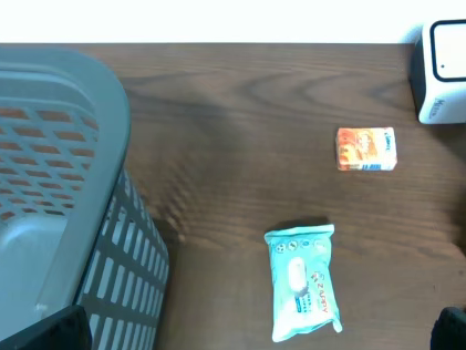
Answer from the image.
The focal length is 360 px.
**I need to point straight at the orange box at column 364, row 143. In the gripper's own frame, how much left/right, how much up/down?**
14.1 cm to the right, 6.9 cm down

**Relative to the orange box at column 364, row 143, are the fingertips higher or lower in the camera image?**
lower

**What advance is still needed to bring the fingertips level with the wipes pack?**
23.0 cm

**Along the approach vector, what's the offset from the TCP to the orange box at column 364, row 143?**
39.1 cm

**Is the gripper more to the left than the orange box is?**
yes

